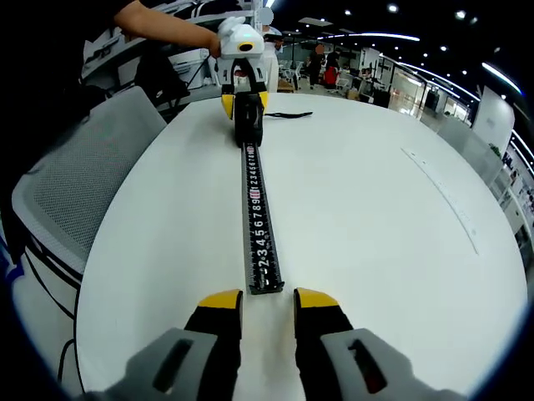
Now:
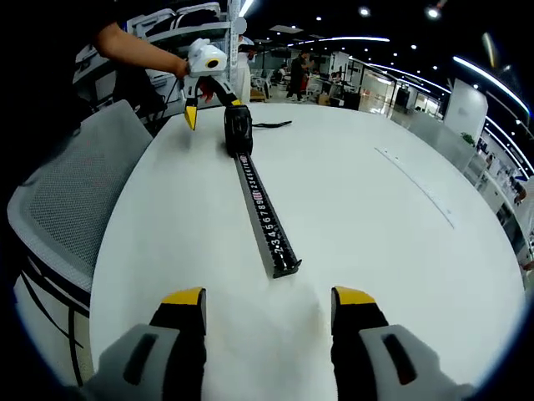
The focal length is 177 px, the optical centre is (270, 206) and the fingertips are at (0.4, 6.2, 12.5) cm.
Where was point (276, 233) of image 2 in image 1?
[266, 241]
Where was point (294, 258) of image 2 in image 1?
[278, 277]
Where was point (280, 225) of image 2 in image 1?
[272, 233]
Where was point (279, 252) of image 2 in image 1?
[264, 266]
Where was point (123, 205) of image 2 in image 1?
[124, 194]
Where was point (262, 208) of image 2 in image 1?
[256, 209]
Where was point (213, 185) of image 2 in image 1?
[212, 178]
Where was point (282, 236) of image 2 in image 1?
[271, 246]
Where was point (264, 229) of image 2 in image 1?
[253, 235]
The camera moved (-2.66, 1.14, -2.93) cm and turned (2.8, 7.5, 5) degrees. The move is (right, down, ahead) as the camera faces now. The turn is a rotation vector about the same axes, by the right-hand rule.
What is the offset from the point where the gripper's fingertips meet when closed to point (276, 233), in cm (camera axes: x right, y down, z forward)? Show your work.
Same point in image 1: (266, 241)
Lens distortion: small
With the camera's turn undone = (266, 241) rotated by (-2.8, -7.5, -5) degrees = (246, 252)
Disparity in x = 246 - 276 = -30 px
Pixels from centre = 246 - 270 = -24 px
Depth = (focal length · move right - pixels from centre · move ahead) / disparity = (177 · (-2.66) - (-24) · (-2.93)) / (-30) = (-470.82 - 70.32) / (-30) = -541.14 / (-30) = 18.0 cm
Right of the camera = (x - centre x) · depth / focal length = (276 - 270) · 18.0 / 177 = 0.6 cm
Down from the camera = (y - centre y) · depth / focal length = (233 - 206) · 18.0 / 177 = 2.7 cm
From the fingertips = (right, down, depth) - fingertips = (0.6, 2.7, 18.0) - (0.4, 6.2, 12.5) = (0.2, -3.5, 5.5) cm
Between the fingers? no
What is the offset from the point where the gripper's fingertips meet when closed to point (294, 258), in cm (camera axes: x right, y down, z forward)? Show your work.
Same point in image 1: (278, 277)
Lens distortion: small
With the camera's turn undone = (278, 277) rotated by (-2.8, -7.5, -5) degrees = (261, 287)
Disparity in x = 261 - 294 = -33 px
Pixels from centre = 261 - 270 = -9 px
Depth = (focal length · move right - pixels from centre · move ahead) / disparity = (177 · (-2.66) - (-9) · (-2.93)) / (-33) = (-470.82 - 26.37) / (-33) = -497.19 / (-33) = 15.1 cm
Right of the camera ≈ 2.1 cm
Down from the camera ≈ 4.6 cm
From the fingertips = (right, down, depth) - fingertips = (2.1, 4.6, 15.1) - (0.4, 6.2, 12.5) = (1.7, -1.6, 2.6) cm
Between the fingers? no
